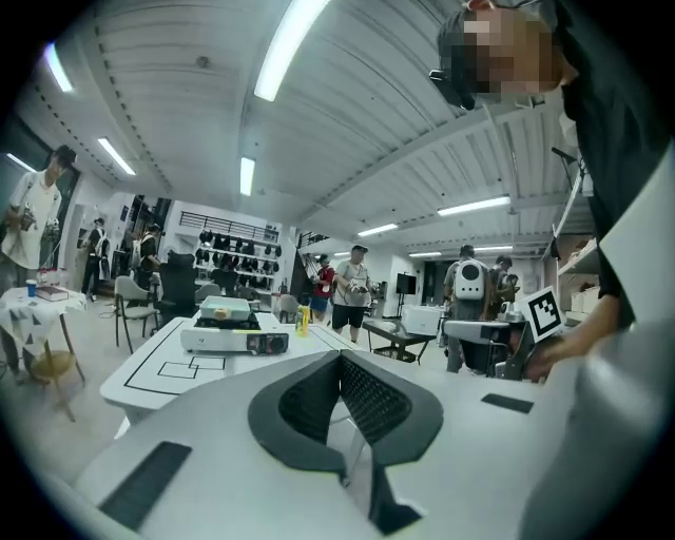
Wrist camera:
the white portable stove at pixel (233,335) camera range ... 0.43 m
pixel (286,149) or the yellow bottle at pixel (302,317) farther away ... Pixel (286,149)
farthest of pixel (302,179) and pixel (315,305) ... Pixel (315,305)
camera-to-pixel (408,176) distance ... 2.15 m
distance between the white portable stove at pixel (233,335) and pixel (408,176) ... 2.78 m
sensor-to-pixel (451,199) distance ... 2.45 m
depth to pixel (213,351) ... 0.40 m
